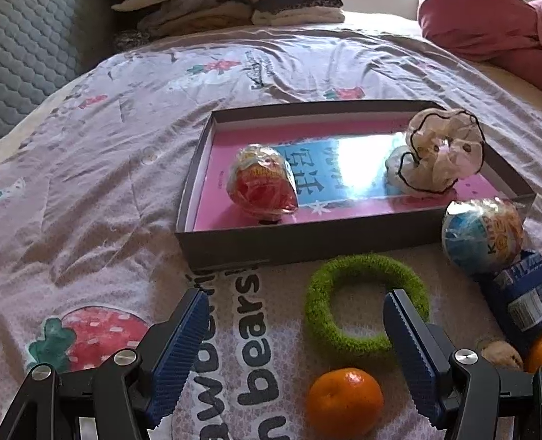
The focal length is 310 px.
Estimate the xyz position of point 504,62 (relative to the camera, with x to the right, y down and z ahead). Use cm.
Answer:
(65.1, -44.8, 62.6)

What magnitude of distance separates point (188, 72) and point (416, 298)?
605 mm

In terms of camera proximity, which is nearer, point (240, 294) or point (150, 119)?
point (240, 294)

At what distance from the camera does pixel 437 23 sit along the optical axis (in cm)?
70.5

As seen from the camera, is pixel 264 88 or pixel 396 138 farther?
pixel 264 88

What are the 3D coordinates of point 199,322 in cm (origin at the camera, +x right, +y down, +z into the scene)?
(-2.7, 3.7, 10.9)

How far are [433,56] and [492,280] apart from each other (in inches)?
26.37

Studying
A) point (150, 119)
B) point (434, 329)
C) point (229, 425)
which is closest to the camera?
point (434, 329)

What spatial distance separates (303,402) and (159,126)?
0.389m

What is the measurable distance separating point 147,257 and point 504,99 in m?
0.607

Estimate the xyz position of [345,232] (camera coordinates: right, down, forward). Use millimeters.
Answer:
(50, 9, 209)

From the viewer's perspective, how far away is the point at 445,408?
5.8cm

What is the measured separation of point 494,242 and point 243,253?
17.0 centimetres

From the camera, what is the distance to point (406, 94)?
18.18 inches

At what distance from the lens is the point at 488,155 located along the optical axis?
0.890 ft

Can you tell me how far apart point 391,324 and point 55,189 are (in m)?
0.380

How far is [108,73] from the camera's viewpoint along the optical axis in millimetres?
675

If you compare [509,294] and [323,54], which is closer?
[509,294]

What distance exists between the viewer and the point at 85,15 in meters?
0.850

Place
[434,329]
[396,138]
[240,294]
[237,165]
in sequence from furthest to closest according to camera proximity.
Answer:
[396,138]
[237,165]
[240,294]
[434,329]

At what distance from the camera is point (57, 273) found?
22.8 centimetres

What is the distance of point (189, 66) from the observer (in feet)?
2.030

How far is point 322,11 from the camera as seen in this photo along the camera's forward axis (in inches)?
41.62
